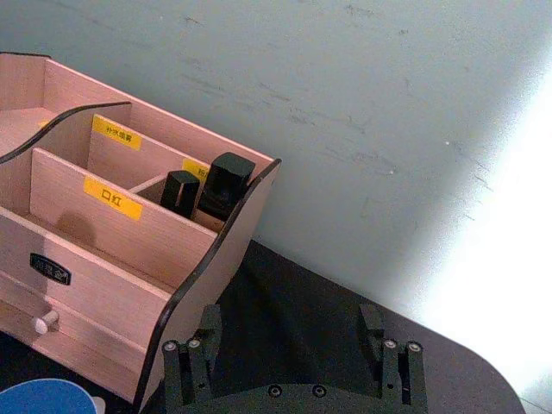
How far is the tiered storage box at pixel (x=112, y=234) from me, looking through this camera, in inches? 10.5
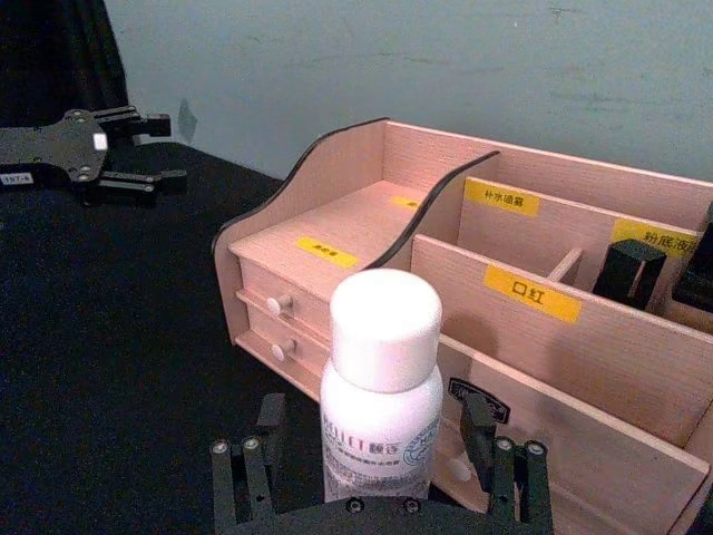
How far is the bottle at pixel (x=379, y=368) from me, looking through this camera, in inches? 5.2
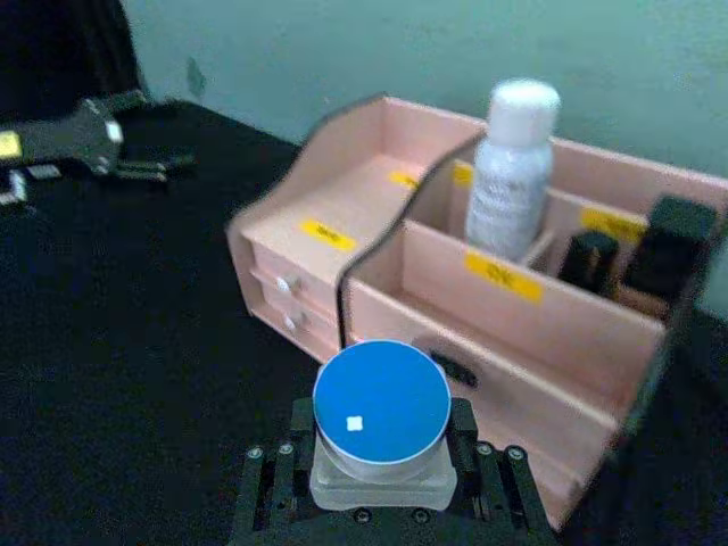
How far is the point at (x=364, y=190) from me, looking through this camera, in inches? 15.0
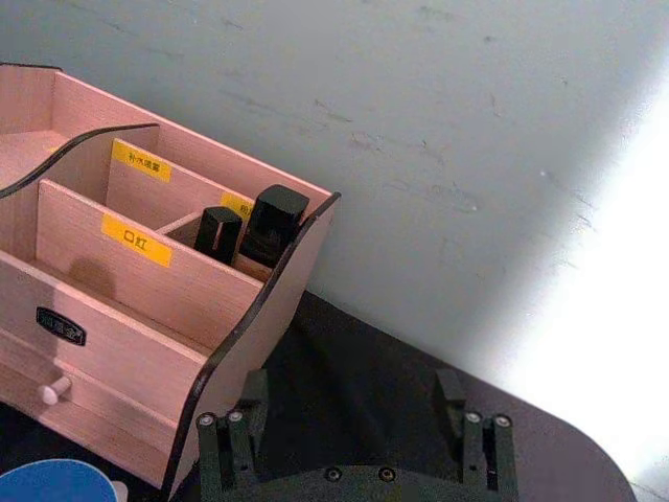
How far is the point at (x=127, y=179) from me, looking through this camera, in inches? 12.2
